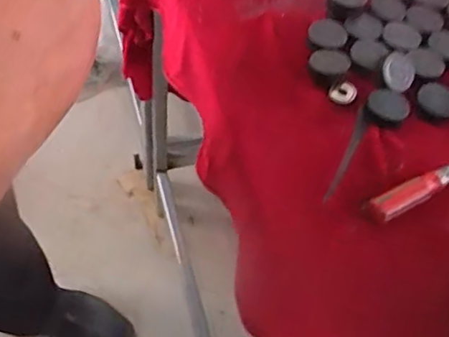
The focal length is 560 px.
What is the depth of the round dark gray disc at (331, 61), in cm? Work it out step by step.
Edges: (307, 61), (351, 63)
Actual size ≈ 3.6 cm
Size in the image = √((351 - 307)² + (63 - 61)²) = 44 px
Distance from the camera = focal length × actual size / size in the image = 560 × 3.6 / 44 = 45.8 cm
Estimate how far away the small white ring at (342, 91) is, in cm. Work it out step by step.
Edges: (327, 93), (357, 93)
Actual size ≈ 2.4 cm
Size in the image = 357 - 327 = 30 px
Distance from the camera = focal length × actual size / size in the image = 560 × 2.4 / 30 = 44.8 cm
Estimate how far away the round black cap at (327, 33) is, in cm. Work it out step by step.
Edges: (307, 33), (347, 33)
Actual size ≈ 3.5 cm
Size in the image = 347 - 307 = 40 px
Distance from the camera = focal length × actual size / size in the image = 560 × 3.5 / 40 = 49.0 cm
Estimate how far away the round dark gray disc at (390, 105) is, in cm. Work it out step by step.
Edges: (365, 108), (410, 108)
Actual size ≈ 3.6 cm
Size in the image = 410 - 365 = 45 px
Distance from the camera = focal length × actual size / size in the image = 560 × 3.6 / 45 = 44.8 cm
